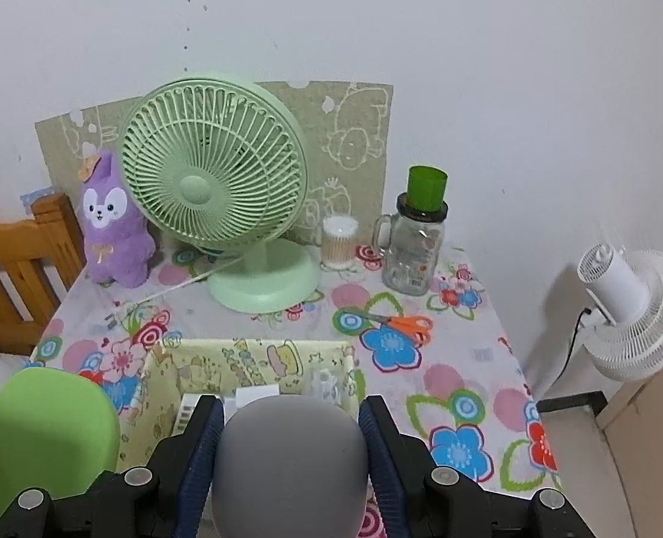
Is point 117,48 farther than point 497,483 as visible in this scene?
Yes

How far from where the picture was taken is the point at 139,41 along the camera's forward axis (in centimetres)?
42.2

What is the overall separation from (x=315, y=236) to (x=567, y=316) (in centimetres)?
71.1

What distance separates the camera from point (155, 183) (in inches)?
13.74

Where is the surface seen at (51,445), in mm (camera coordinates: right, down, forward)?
(-101, 62, 94)

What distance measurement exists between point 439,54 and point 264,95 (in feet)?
1.064

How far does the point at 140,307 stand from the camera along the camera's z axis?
0.512 m

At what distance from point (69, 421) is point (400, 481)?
0.374 ft

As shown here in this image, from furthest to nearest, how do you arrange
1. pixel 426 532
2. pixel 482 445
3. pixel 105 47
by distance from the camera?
1. pixel 105 47
2. pixel 482 445
3. pixel 426 532

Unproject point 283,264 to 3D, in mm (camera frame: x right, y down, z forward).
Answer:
(-74, -7, 569)

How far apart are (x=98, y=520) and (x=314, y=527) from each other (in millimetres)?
58

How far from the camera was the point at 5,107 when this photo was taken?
1.377 feet

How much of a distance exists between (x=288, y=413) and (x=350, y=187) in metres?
0.542

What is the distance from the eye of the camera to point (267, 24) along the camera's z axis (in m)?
0.441

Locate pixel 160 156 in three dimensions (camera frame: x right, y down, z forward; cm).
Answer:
(-16.6, -11.7, 33.0)

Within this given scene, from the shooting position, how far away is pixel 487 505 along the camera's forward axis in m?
0.062

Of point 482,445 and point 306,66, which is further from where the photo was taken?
point 306,66

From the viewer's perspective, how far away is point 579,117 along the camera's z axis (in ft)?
1.755

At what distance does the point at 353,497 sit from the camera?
8.9cm

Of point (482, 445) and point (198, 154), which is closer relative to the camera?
point (198, 154)

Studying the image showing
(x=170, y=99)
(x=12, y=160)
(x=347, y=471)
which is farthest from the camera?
(x=12, y=160)

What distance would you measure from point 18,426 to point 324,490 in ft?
0.403

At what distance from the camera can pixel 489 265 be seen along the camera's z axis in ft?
2.388
